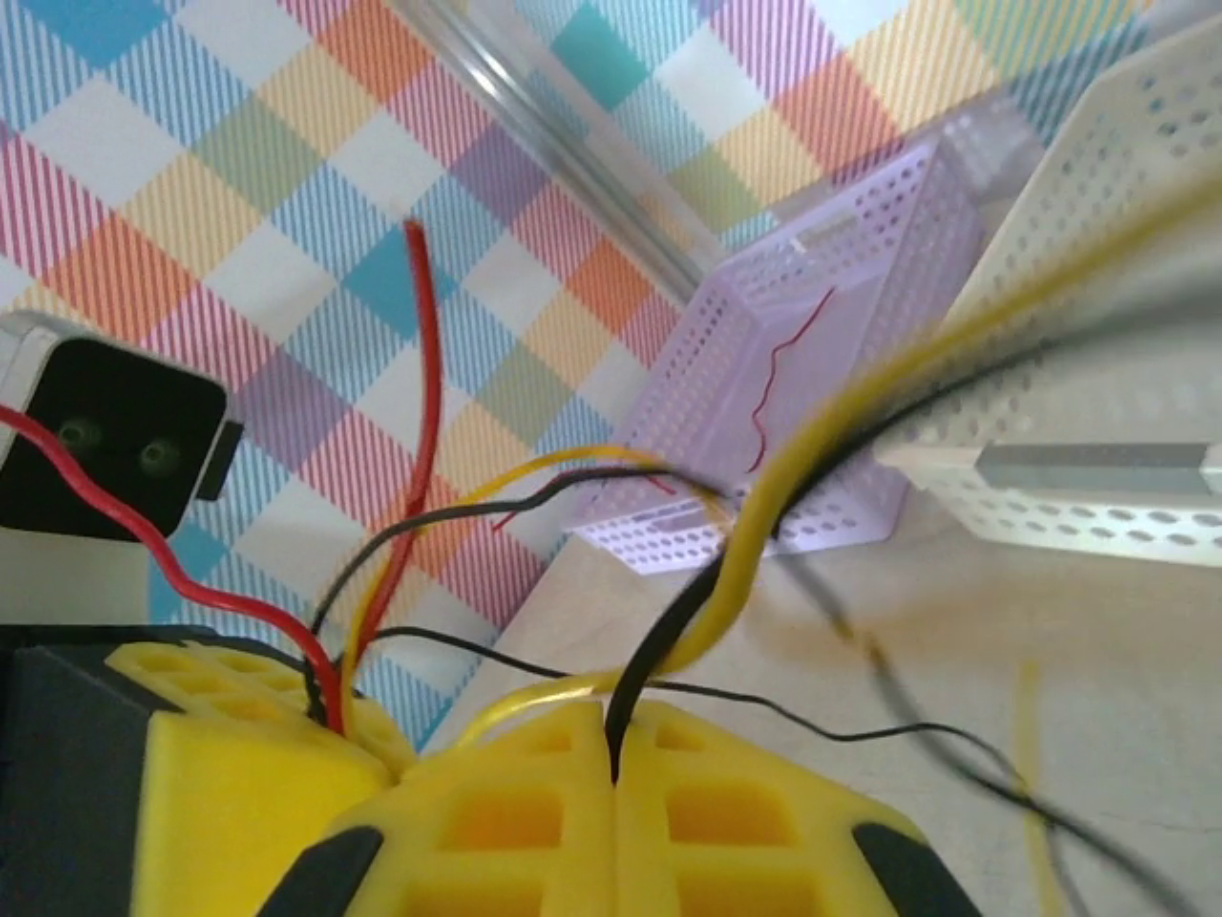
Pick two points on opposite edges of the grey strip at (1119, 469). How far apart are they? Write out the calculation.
Actual span ≈ 7.6 cm
Endpoints: (976, 469), (1200, 469)
Apparent span = 1200 − 976 = 224 px
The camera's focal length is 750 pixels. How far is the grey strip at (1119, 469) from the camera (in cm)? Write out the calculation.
Distance = focal length × actual span ÷ apparent span = 750 × 7.6 ÷ 224 = 25.4 cm
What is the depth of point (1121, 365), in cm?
38.1
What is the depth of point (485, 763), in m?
0.075
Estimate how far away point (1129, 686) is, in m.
0.280
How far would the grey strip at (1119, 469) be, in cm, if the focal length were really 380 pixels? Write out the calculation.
Distance = focal length × actual span ÷ apparent span = 380 × 7.6 ÷ 224 = 12.9 cm
